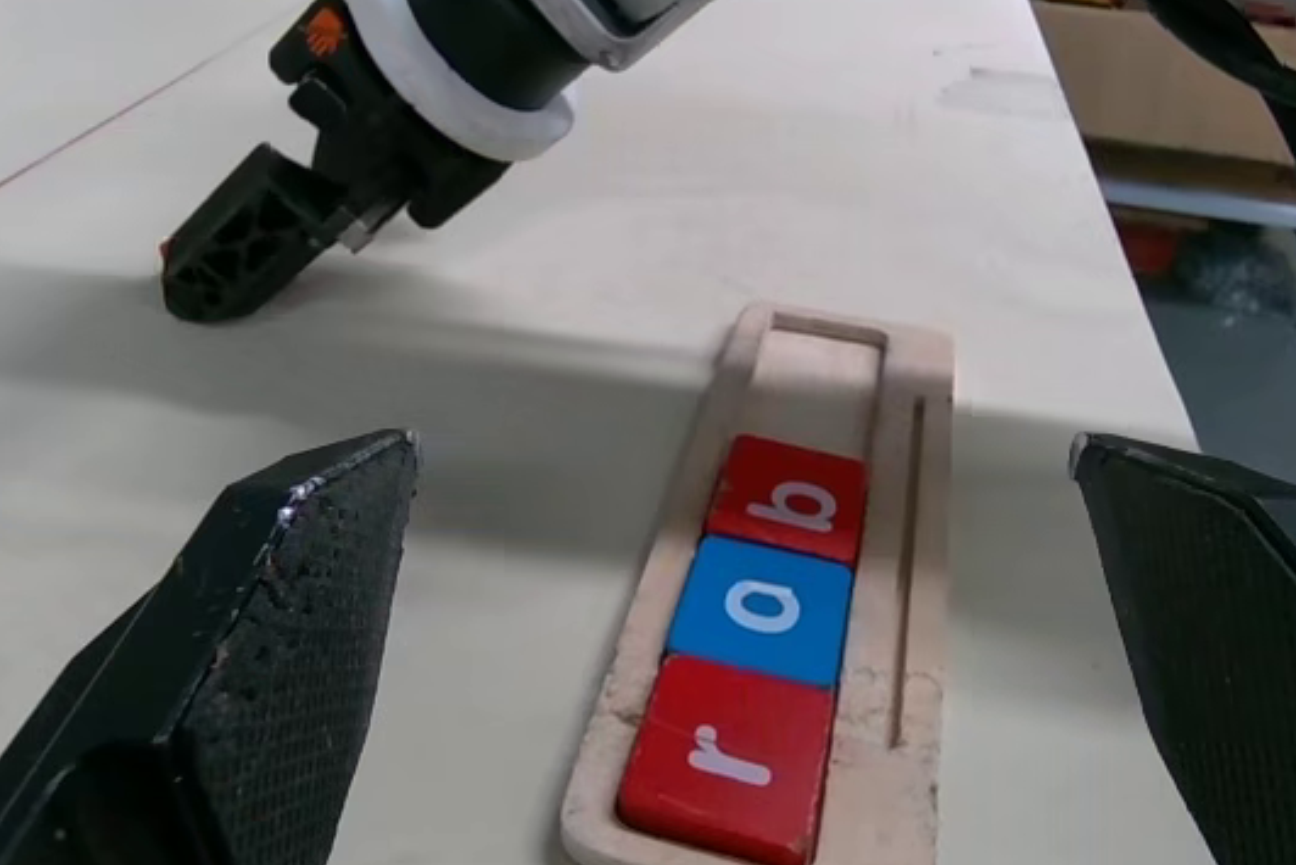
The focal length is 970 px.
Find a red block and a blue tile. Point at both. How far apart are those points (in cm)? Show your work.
Red block: pixel (727, 763), depth ≈ 15.9 cm
Blue tile: pixel (761, 610), depth ≈ 18.5 cm
Difference across the image ≈ 2.1 cm
Depth difference = 18.5 - 15.9 = 2.6 cm
Distance = √(difference across the image² + depth difference²) = √(2.1² + 2.6²) = 3.3 cm
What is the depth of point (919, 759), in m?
0.17
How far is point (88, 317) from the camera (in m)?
0.27
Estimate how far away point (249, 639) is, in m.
0.07
